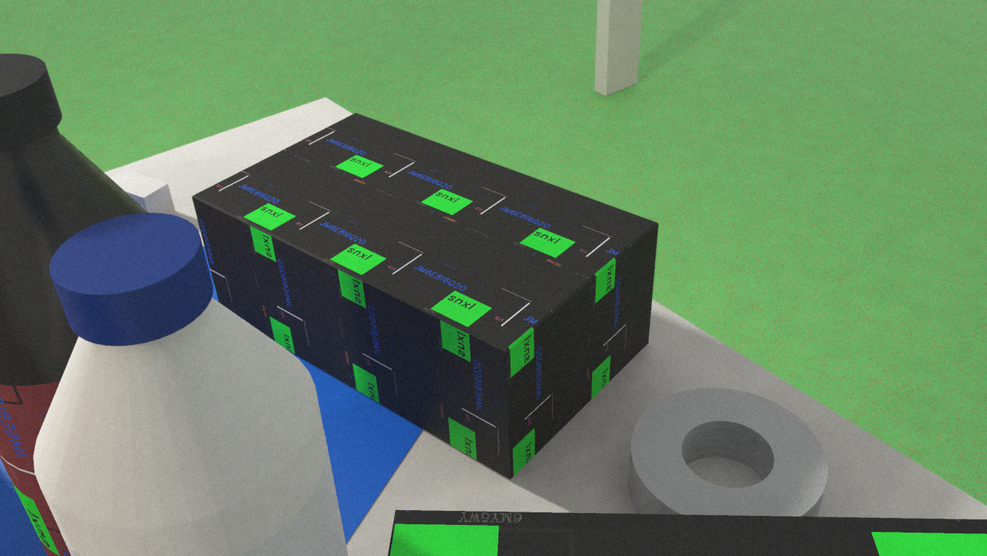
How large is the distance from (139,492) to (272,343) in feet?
0.153

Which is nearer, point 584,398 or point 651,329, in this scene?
point 584,398

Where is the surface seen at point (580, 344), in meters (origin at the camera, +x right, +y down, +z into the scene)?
(0.033, 0.025, 0.354)

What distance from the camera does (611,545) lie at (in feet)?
0.881

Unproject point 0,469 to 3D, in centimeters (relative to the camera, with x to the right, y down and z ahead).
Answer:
(-19.0, 7.4, 36.1)

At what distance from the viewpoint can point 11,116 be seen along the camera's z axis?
0.719 feet

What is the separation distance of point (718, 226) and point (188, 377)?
6.579ft

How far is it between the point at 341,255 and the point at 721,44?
110.81 inches

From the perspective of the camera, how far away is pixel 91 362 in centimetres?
19.6

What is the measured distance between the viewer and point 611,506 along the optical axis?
0.337 meters

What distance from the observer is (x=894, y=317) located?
1833 mm

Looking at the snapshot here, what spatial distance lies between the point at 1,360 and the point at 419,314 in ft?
0.452

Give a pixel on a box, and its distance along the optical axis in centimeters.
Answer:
[434, 281], 34.3 centimeters

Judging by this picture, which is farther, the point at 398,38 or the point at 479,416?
the point at 398,38

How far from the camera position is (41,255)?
0.231 metres

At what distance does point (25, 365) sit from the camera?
0.779 feet

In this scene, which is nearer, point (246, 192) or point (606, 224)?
point (606, 224)

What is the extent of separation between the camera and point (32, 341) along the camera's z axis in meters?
0.234
